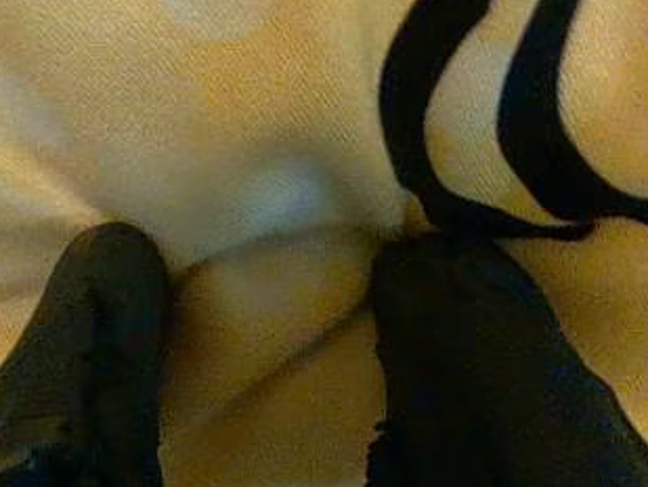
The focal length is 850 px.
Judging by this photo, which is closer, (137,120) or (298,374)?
(137,120)

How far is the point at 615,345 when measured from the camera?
0.309 ft

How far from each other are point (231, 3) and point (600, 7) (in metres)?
0.031

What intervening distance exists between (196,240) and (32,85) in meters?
0.026

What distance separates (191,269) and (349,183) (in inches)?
0.90

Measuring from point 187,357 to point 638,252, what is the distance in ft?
0.164

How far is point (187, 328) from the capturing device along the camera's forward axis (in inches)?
3.89

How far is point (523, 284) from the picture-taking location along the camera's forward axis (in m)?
0.081

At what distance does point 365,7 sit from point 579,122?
2.2 centimetres

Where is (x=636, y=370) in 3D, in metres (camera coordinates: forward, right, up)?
(0.095, 0.032, -0.013)

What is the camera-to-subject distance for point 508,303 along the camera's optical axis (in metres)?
0.078

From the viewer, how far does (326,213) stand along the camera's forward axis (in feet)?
0.301

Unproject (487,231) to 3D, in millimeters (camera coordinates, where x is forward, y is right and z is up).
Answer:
(88, 16, 1)

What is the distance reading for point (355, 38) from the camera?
7.6 centimetres

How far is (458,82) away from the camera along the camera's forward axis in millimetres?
78

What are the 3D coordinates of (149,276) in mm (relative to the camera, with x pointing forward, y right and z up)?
(89, -19, -4)

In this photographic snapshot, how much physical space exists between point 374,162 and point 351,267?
15 mm

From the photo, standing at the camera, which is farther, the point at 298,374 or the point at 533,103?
the point at 298,374

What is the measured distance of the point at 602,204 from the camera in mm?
83

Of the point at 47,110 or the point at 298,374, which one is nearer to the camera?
the point at 47,110

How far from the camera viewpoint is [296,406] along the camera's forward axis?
0.105 metres
